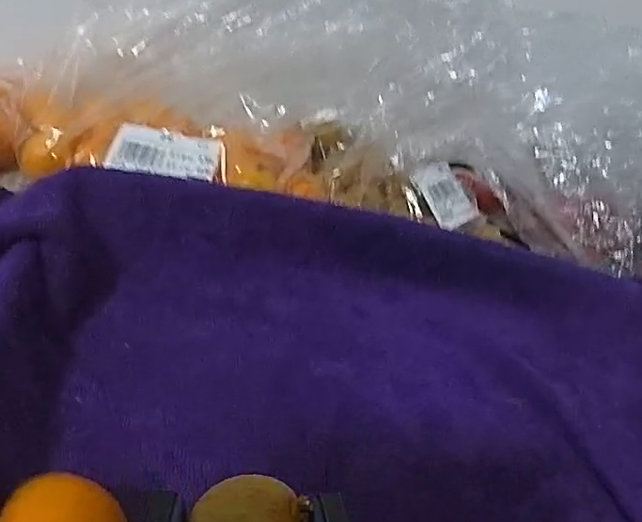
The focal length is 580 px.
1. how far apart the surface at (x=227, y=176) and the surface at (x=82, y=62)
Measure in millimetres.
112 mm
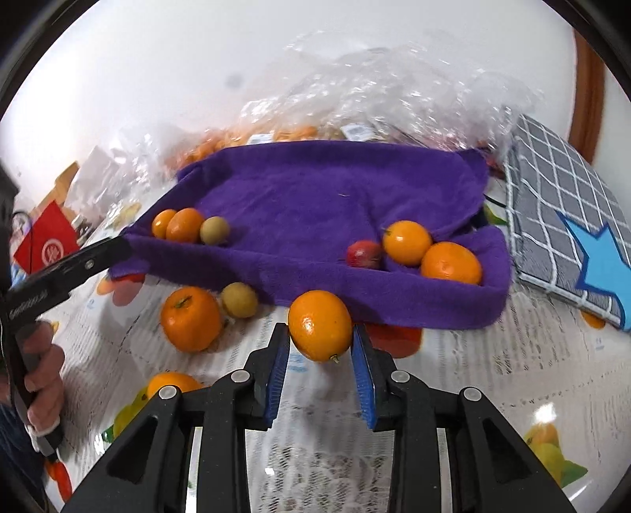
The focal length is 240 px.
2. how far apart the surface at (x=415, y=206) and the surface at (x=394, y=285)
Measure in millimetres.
126 mm
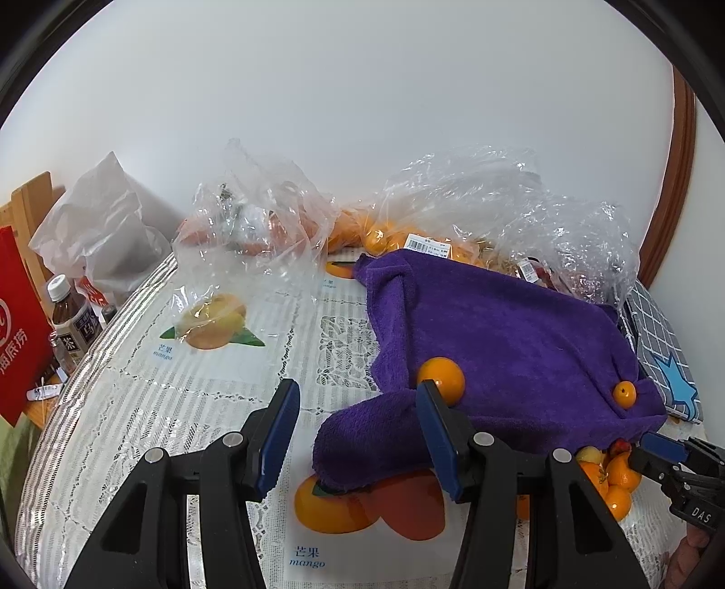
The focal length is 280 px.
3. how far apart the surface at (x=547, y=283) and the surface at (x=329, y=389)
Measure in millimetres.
346 mm
